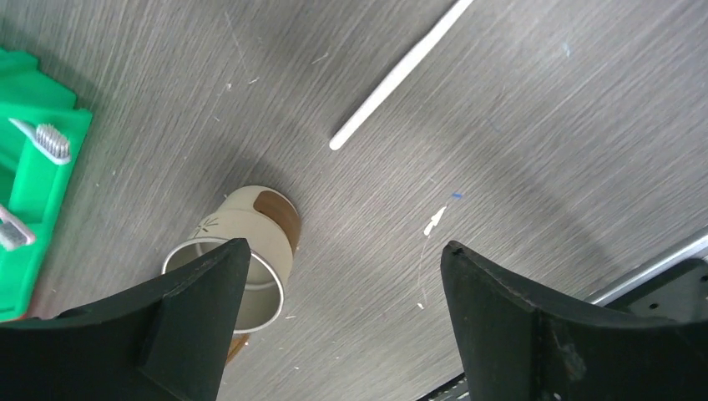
<question>What is the distance between the camera and the spot at (x=148, y=157) in centimetres?</question>
<answer>Somewhere near 27.6 centimetres.</answer>
<question>Distance between the spot at (x=183, y=238) and the spot at (x=353, y=376) please
Use centimetres.</question>
<answer>22.7 centimetres or so.</answer>
<question>Would you say the spot at (x=355, y=105) or the spot at (x=183, y=238) is farther from the camera?</question>
<answer>the spot at (x=183, y=238)</answer>
<question>From the camera, how far is the spot at (x=24, y=34) in centimetres?</question>
<answer>The spot at (x=24, y=34) sits about 23.8 centimetres away.</answer>
